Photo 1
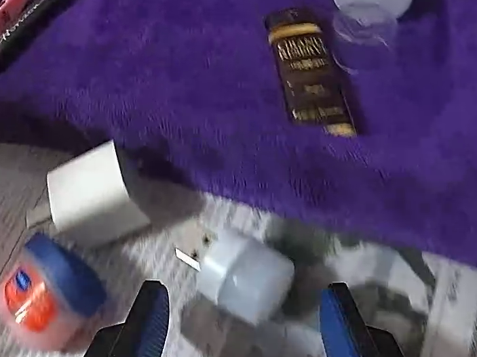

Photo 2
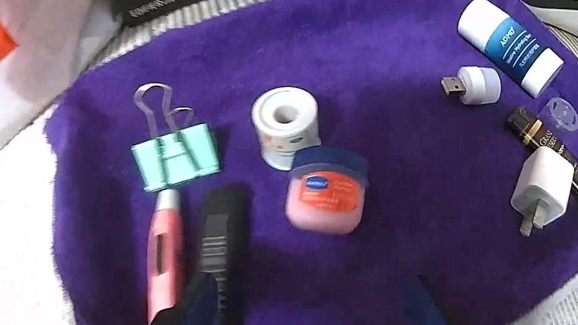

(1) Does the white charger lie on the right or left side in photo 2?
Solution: right
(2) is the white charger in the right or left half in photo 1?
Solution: left
